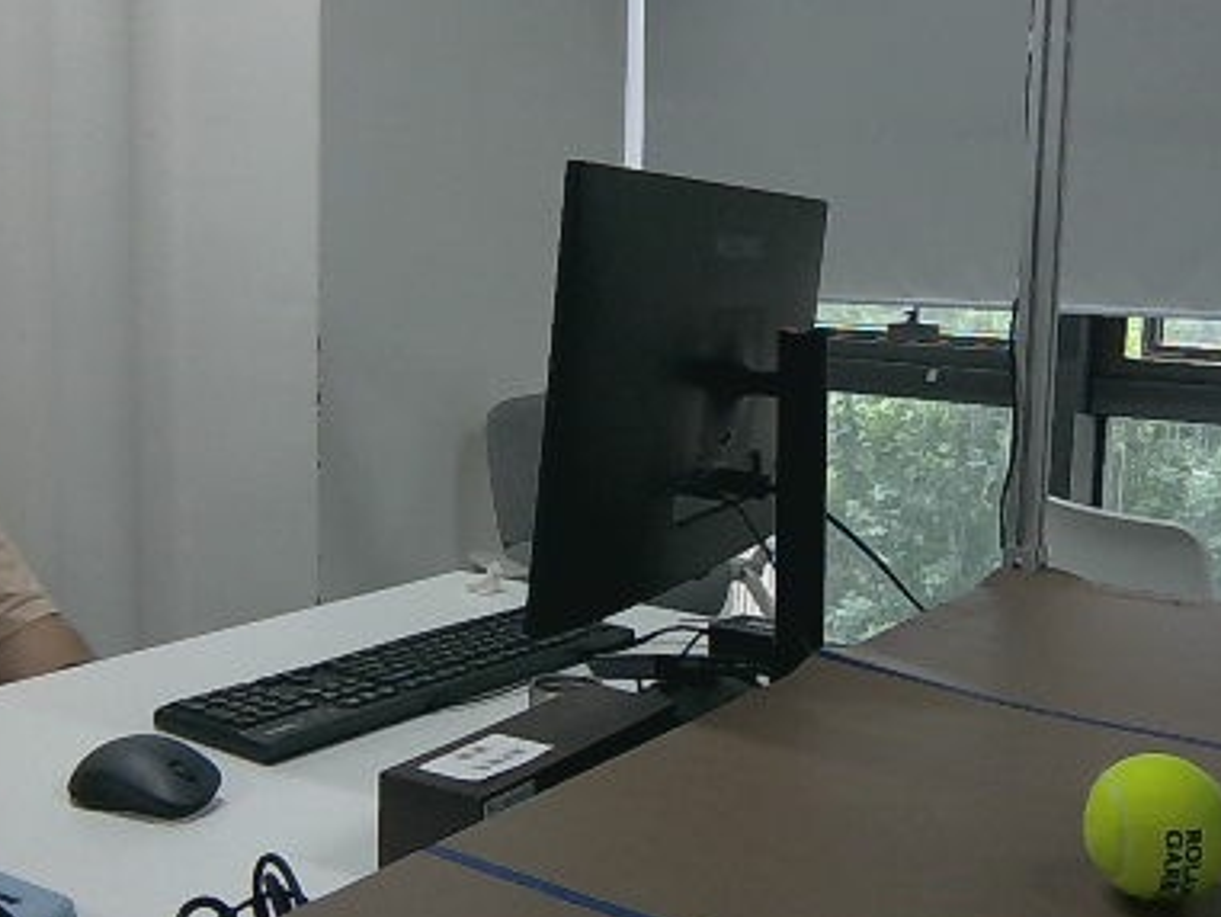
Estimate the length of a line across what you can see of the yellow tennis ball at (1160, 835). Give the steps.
Physical size ~ 6.5 cm
Endpoints: (1160, 755), (1160, 899)
Size in pixels = 899 - 755 = 144 px
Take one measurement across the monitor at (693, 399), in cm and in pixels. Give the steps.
Physical size ~ 31.3 cm
Endpoints: (676, 585), (713, 182)
Size in pixels = sqrt((713 - 676)**2 + (585 - 182)**2) = 405 px
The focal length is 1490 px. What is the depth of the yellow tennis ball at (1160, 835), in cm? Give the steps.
Depth = focal length * physical size / size in pixels = 1490 * 6.5 / 144 = 67.3 cm
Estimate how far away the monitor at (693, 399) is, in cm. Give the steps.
Depth = focal length * physical size / size in pixels = 1490 * 31.3 / 405 = 115.2 cm
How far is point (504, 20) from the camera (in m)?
2.554
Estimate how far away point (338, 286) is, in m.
2.275
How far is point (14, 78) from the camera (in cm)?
231.3
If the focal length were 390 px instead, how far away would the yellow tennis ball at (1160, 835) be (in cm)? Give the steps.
Depth = focal length * physical size / size in pixels = 390 * 6.5 / 144 = 17.6 cm
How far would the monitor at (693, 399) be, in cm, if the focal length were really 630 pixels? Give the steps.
Depth = focal length * physical size / size in pixels = 630 * 31.3 / 405 = 48.7 cm
